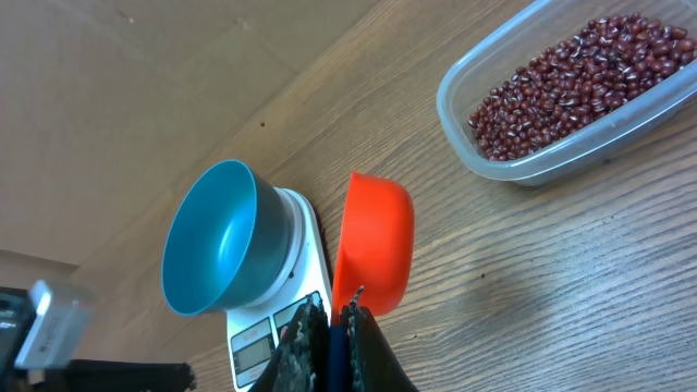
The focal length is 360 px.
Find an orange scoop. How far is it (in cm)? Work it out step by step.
Position in the image: (376, 241)
Endpoints: (338, 247), (411, 258)
Span in the image = sqrt((411 - 338)^2 + (258 - 247)^2) = 74 px
Real span: about 2.9 cm
Distance from the camera = focal length * real span / span in the image = 360 * 2.9 / 74 = 14.1 cm
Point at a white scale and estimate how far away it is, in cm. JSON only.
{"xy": [257, 321], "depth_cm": 39.2}
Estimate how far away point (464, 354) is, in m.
0.270
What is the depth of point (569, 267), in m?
0.248
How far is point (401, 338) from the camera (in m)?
0.306
